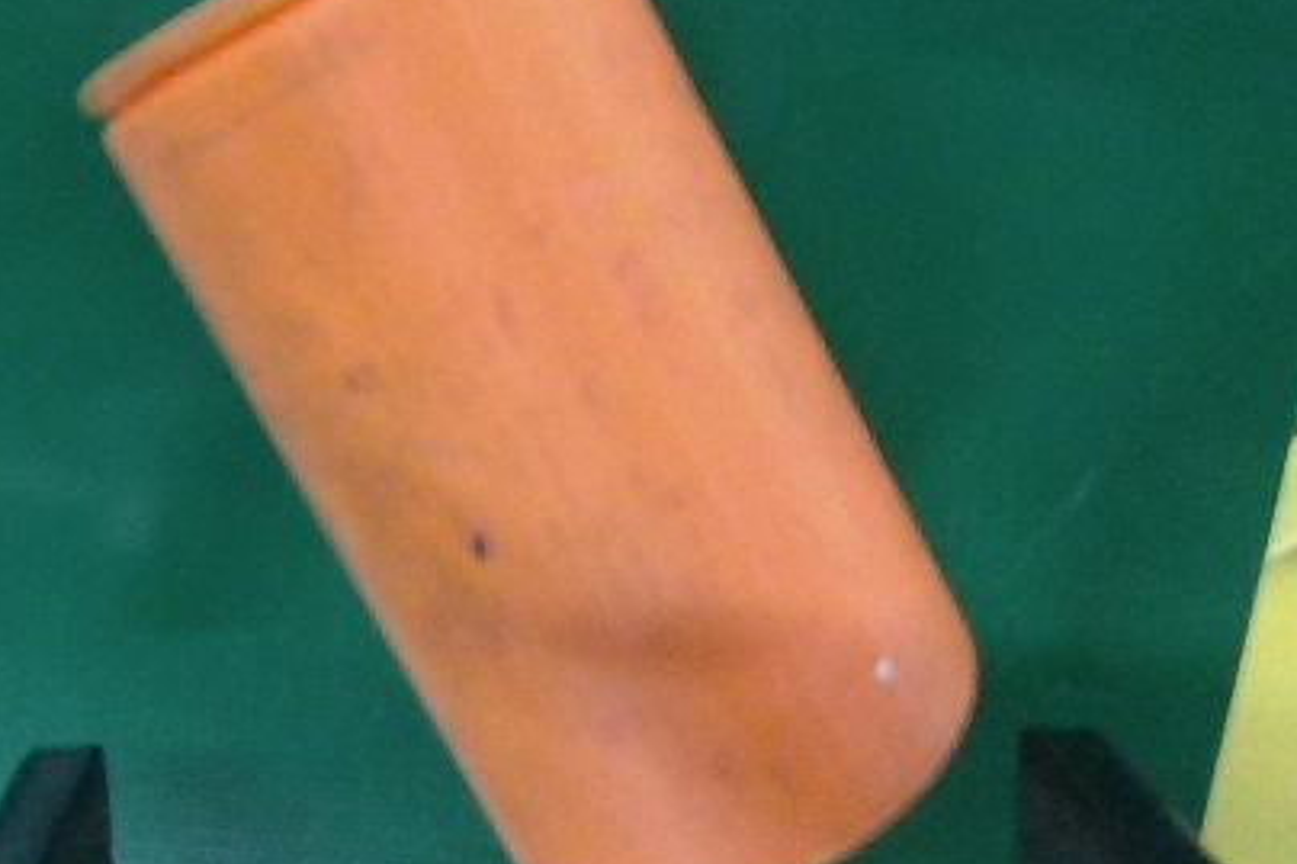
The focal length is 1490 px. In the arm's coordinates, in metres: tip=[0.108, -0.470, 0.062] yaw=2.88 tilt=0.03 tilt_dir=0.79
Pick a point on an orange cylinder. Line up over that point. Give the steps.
Orange cylinder: pixel (425, 168)
Spot straight below the gripper: (552, 772)
Offset right in the picture: about -0.012 m
Offset up in the picture: about 0.068 m
Picture right, in the arm's axes = (cos(yaw), sin(yaw)) = (cos(2.88), sin(2.88)) = (-0.966, 0.259)
Picture up, in the arm's axes = (-sin(yaw), cos(yaw)) = (-0.259, -0.966)
Move = offset right * picture right + offset up * picture up = -0.012 * (-0.966, 0.259) + 0.068 * (-0.259, -0.966) = (-0.006, -0.069) m
Goal = tip + move = (0.108, -0.470) + (-0.006, -0.069) = (0.102, -0.539) m
Length of the move = sqrt((-0.006)^2 + (-0.069)^2) = 0.069 m
Lined up to begin with (within 0.02 m)? 0.069 >= 0.02, so no
